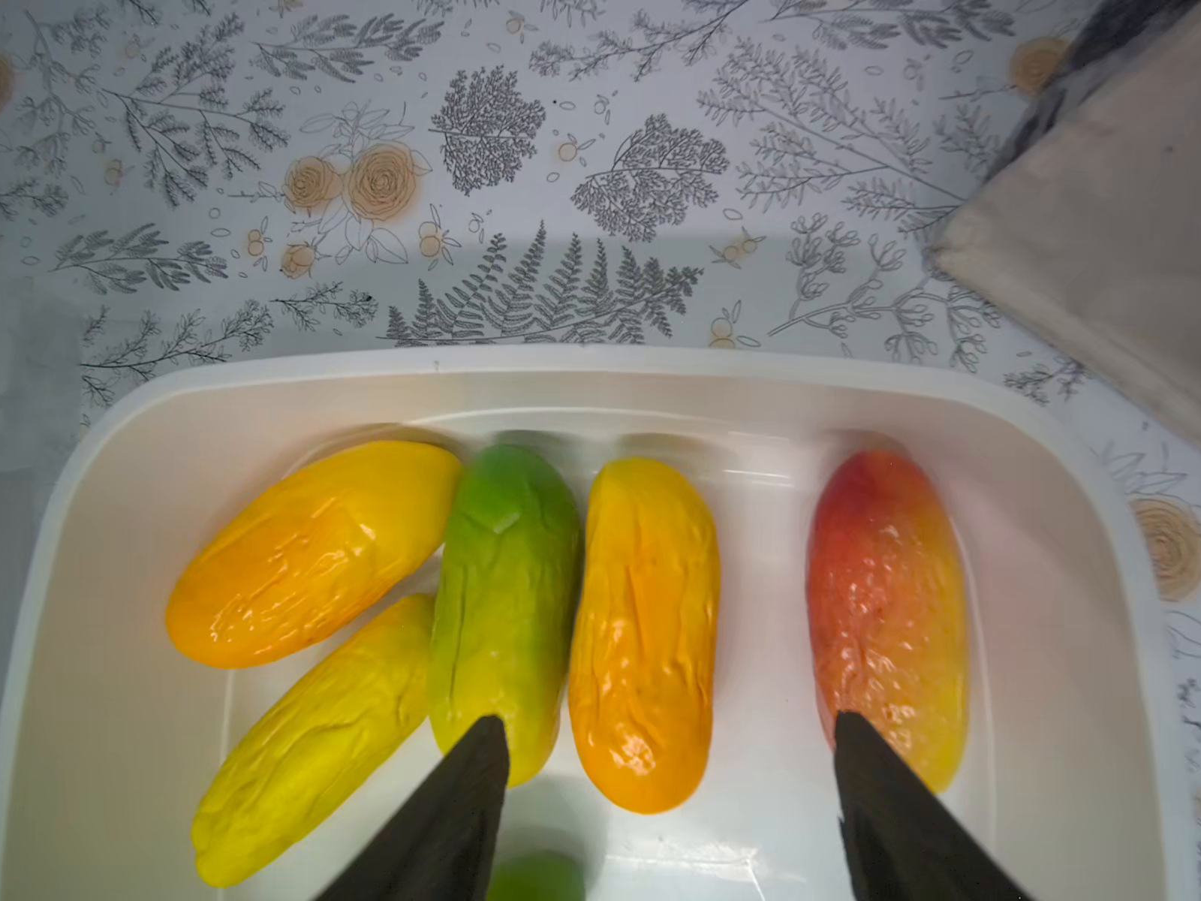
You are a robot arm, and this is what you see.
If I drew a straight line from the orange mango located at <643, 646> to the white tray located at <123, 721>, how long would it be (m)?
The orange mango located at <643, 646> and the white tray located at <123, 721> sit about 0.208 meters from each other.

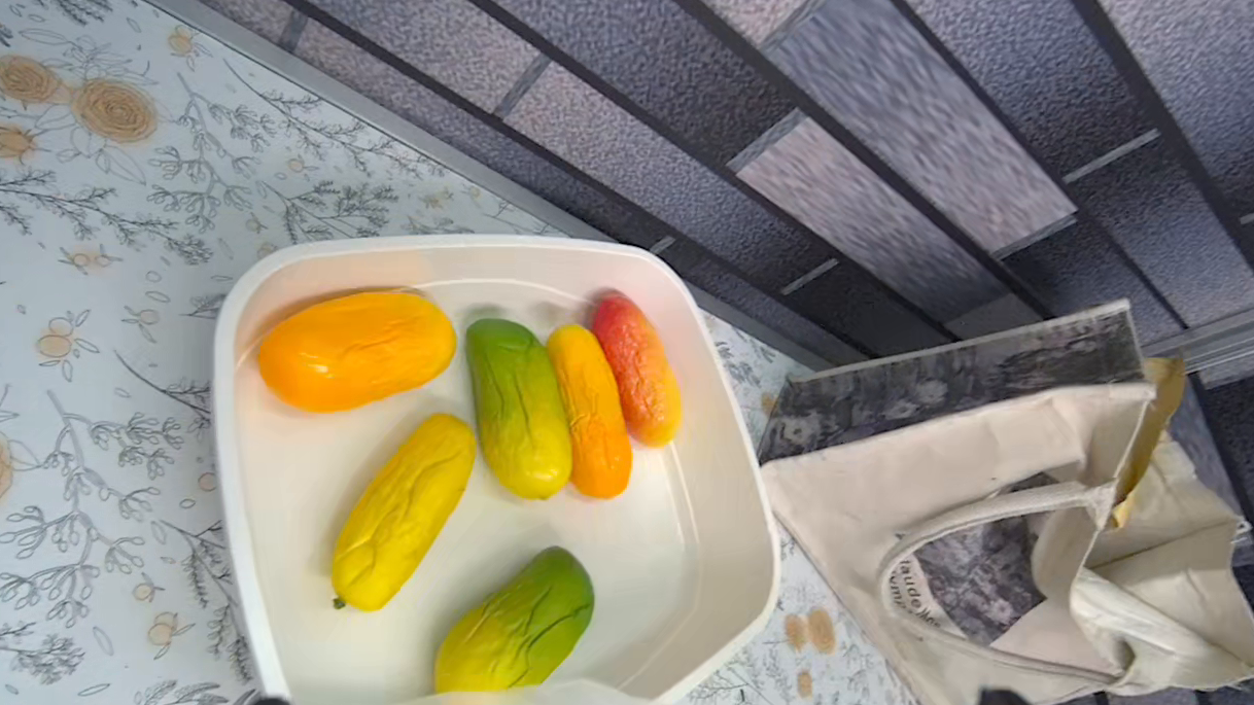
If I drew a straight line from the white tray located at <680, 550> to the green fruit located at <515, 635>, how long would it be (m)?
The white tray located at <680, 550> and the green fruit located at <515, 635> sit about 0.195 meters from each other.

